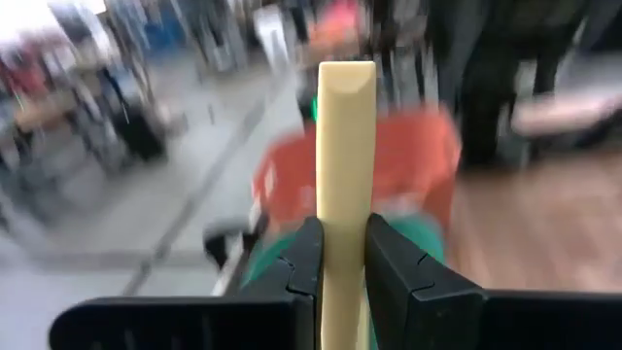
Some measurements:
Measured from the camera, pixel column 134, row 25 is 408 cm away.
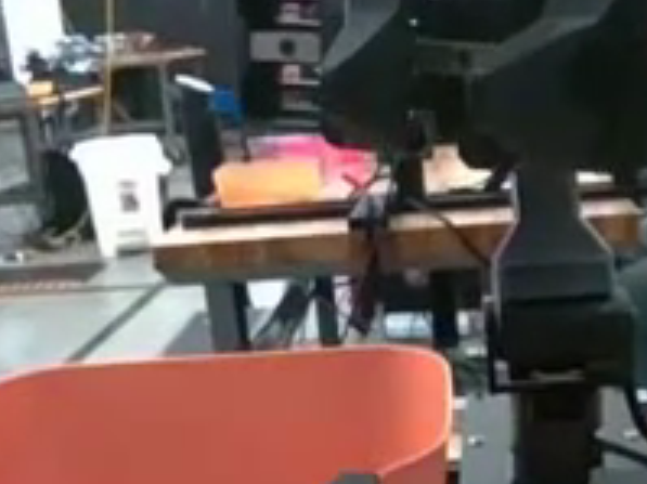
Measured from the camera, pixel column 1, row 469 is 63 cm away.
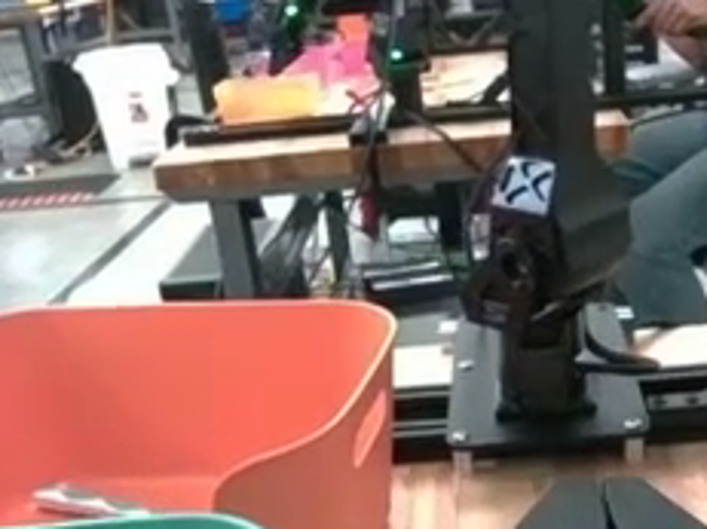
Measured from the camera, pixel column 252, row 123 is 182 cm away.
